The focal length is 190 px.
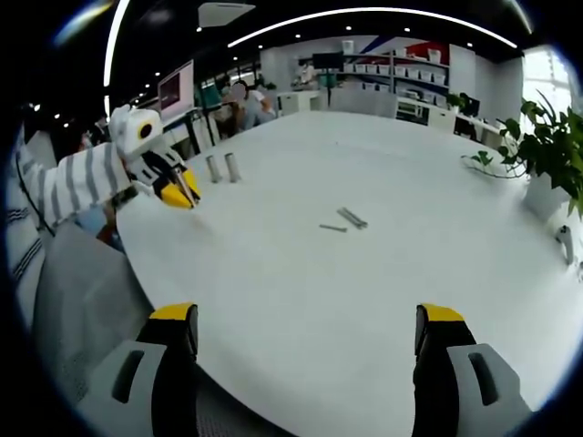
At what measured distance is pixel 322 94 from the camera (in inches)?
135.66

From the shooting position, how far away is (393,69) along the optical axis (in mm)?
3162

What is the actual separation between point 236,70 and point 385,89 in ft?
13.755

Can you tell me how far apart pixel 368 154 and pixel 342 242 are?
0.323 metres

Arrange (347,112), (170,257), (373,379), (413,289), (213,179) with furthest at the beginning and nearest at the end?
(347,112), (213,179), (170,257), (413,289), (373,379)

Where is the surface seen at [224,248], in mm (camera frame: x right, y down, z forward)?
(-109, 36, 259)

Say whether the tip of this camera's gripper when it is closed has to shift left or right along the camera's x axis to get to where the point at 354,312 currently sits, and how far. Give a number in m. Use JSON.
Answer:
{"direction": "right", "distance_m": 0.050}

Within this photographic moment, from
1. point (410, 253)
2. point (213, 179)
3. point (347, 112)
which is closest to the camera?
point (410, 253)

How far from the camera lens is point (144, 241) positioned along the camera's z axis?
28.7 cm

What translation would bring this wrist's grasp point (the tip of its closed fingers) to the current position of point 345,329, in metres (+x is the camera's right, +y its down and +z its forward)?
(0.039, 0.041, 0.037)

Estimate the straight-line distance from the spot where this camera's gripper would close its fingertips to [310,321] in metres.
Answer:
0.059

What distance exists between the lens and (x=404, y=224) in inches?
10.26

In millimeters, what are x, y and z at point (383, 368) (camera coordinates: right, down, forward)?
(74, 131, 125)

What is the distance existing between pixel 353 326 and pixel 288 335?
0.064m

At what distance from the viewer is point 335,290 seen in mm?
197

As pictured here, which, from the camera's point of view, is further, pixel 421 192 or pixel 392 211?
pixel 421 192

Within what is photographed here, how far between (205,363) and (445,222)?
0.378 meters

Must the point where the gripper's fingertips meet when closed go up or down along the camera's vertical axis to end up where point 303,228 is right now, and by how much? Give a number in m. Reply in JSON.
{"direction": "up", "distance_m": 0.052}

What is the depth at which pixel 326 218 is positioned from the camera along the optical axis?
28.7cm

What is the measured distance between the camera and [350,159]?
44.2 cm

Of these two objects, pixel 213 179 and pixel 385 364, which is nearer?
pixel 385 364

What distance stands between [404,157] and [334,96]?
85.5cm

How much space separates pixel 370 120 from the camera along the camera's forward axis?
2.629ft

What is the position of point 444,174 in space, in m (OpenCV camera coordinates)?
(0.355, -0.119, 0.371)

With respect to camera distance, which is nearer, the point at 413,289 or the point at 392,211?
the point at 413,289

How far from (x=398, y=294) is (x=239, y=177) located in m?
0.382

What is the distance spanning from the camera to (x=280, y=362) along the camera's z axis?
142 mm
